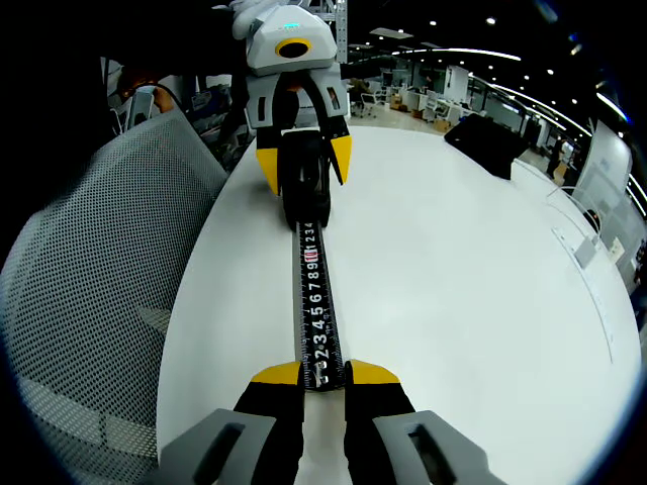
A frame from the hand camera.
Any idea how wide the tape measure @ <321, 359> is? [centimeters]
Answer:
2.3 centimeters
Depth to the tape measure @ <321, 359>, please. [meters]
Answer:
0.117 meters
